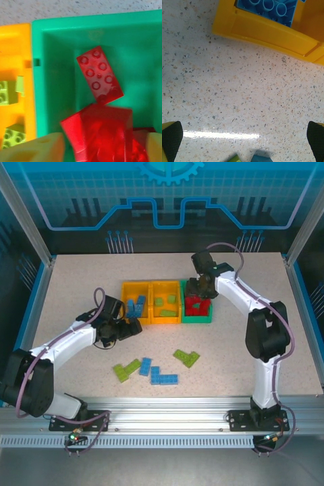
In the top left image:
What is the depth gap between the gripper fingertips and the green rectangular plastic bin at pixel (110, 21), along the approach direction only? Something like 5.6 centimetres.
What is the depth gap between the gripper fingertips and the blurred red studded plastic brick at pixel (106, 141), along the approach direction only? Something like 1.2 centimetres.
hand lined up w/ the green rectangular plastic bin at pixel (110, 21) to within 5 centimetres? No
